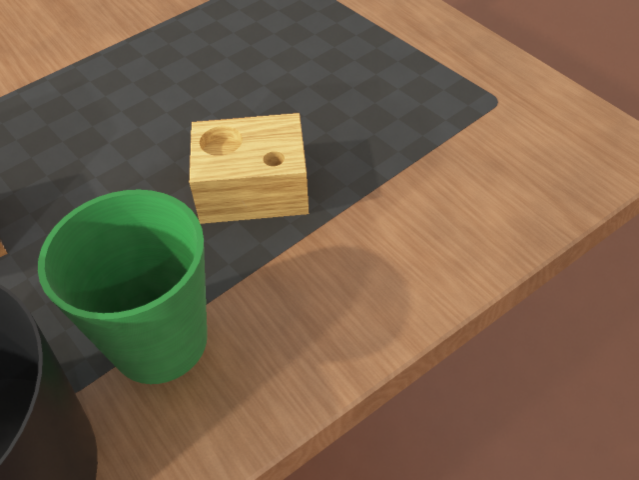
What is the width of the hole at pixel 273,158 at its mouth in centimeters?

1.3

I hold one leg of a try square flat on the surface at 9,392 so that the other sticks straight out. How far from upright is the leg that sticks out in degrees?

0

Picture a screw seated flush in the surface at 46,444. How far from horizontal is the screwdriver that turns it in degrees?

3

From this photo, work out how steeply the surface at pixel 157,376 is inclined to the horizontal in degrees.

82

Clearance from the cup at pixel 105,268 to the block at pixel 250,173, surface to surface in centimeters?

5.3

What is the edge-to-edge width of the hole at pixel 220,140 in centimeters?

2.7

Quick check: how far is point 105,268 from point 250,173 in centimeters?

10.0

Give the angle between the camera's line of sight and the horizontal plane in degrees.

51

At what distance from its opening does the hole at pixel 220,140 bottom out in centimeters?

1.0

